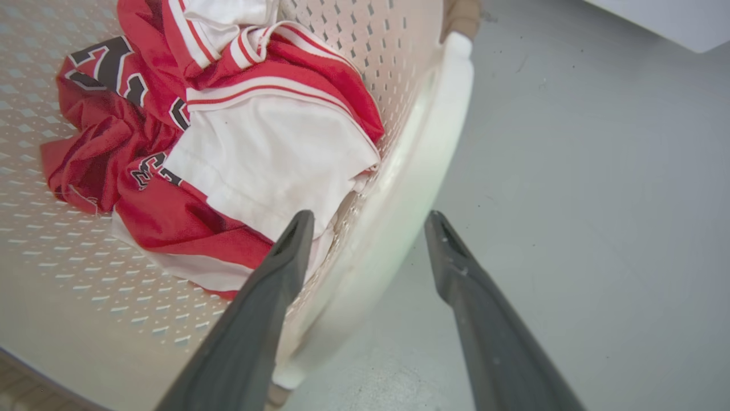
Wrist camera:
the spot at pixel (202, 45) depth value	8 inches
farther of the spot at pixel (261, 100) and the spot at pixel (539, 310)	the spot at pixel (539, 310)
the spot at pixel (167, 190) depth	8 inches
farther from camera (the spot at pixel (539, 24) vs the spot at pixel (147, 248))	the spot at pixel (539, 24)
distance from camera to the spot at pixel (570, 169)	10 inches
